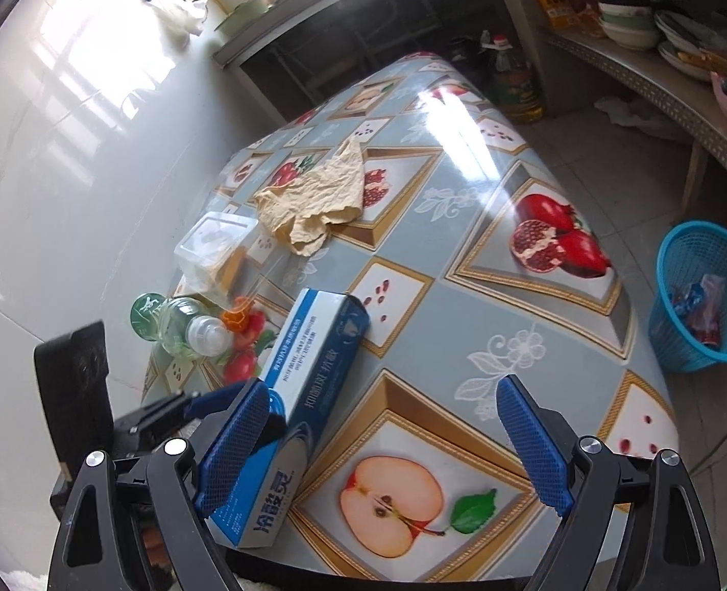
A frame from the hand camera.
* **the spot at 390,55 camera depth:** 111.5 cm.
* **sensor-to-spot at 162,362 distance:** 38.2 cm.
* **the spot at 365,165 vs the spot at 619,182 nearer:** The spot at 365,165.
